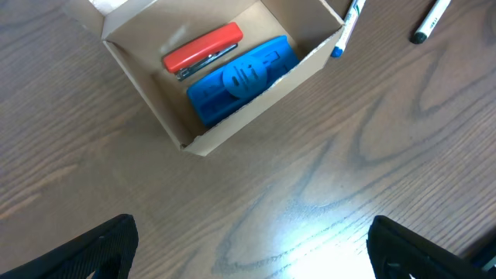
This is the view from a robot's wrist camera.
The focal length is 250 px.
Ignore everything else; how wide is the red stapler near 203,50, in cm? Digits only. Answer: 3.3
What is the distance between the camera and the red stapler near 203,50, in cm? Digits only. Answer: 30.2
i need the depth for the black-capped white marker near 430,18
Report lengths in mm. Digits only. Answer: 313
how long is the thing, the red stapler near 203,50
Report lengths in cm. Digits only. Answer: 10.3
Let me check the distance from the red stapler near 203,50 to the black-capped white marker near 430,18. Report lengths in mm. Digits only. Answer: 287
